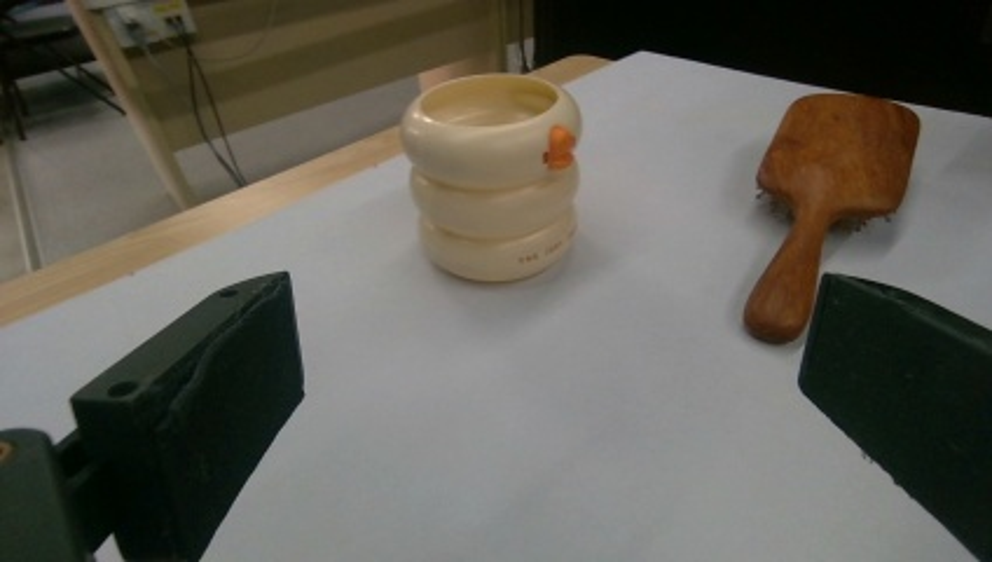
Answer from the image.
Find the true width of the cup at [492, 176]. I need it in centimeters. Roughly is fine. 10 cm
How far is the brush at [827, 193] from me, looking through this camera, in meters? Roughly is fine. 0.31 m
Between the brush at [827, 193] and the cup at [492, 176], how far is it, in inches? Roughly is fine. 8 in
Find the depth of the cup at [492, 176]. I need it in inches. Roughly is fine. 10 in
